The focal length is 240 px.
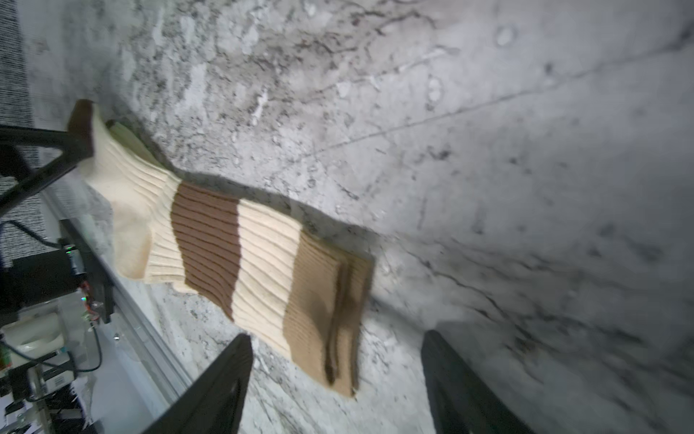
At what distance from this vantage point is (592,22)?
62 millimetres

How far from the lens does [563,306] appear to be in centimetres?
7.3

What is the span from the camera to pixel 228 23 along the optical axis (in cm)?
13.4

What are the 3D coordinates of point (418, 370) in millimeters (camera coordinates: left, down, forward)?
(-34, 62, 102)

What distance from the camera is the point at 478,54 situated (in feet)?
0.25

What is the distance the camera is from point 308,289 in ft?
0.37

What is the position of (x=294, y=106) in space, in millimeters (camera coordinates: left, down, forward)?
(21, -47, 117)

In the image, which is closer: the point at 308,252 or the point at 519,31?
the point at 519,31

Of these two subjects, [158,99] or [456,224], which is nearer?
[456,224]

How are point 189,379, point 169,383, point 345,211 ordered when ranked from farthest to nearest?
point 169,383 > point 189,379 > point 345,211

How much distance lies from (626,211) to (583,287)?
0.02 metres

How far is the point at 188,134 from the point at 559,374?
0.22m

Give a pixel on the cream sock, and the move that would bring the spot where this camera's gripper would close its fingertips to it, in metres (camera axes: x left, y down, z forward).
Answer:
(262, 245), offset (0.039, -0.034, 0.031)

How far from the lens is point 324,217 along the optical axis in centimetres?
11.7

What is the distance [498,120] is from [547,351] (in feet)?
0.23

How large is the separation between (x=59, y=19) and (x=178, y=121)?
10.91 inches

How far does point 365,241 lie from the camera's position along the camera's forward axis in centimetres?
10.7

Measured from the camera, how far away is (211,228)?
0.480 ft

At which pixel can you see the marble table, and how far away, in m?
(488, 131), 0.077 m
